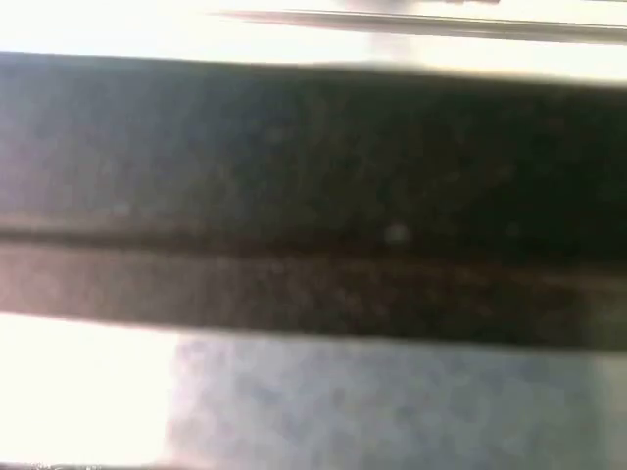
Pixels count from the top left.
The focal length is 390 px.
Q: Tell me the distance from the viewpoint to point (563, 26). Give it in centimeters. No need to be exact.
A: 20cm
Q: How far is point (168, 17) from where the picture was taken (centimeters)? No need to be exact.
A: 20cm
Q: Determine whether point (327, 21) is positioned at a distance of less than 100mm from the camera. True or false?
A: false
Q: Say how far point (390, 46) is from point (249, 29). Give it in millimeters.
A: 74mm
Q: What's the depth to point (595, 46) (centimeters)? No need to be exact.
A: 20cm
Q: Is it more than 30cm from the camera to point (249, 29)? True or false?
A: false
